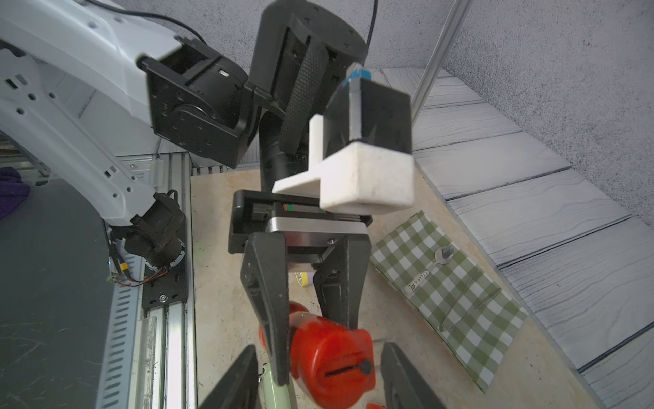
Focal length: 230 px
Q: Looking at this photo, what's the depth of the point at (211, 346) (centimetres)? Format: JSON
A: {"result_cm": 39}
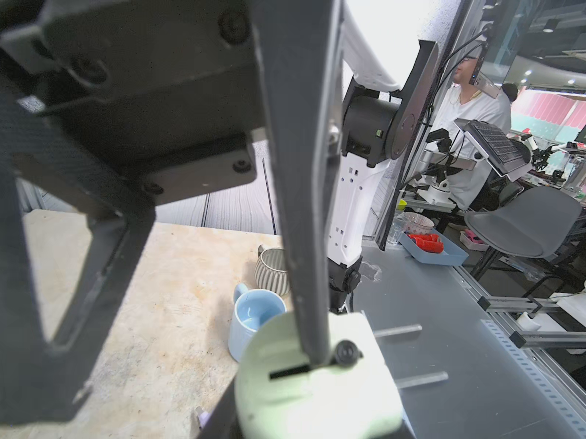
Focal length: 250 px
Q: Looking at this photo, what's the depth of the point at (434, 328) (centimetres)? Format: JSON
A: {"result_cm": 57}
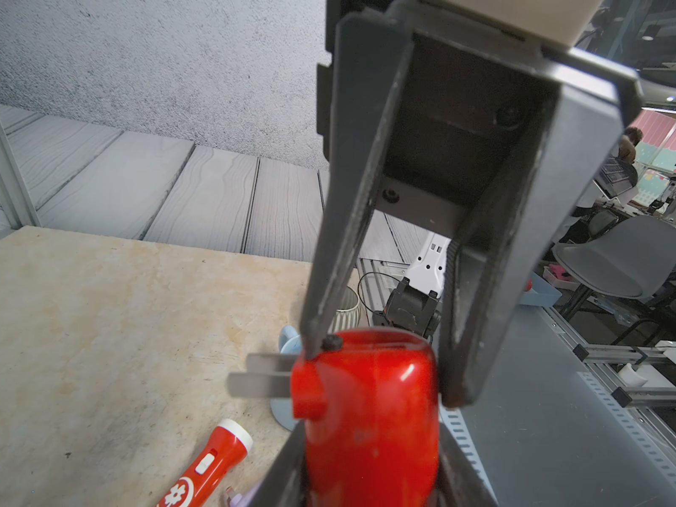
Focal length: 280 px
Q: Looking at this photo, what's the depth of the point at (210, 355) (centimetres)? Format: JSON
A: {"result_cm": 45}
